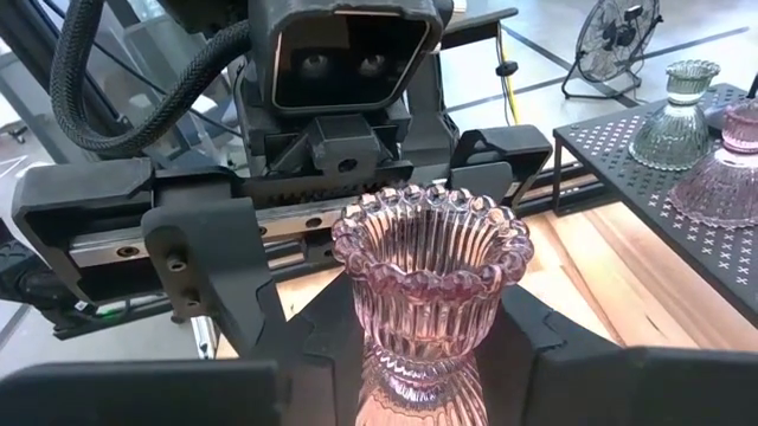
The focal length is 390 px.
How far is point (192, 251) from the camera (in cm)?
10.7
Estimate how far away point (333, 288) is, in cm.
8.8
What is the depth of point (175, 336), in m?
1.65
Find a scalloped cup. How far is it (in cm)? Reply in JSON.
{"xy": [432, 246], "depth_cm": 8.8}
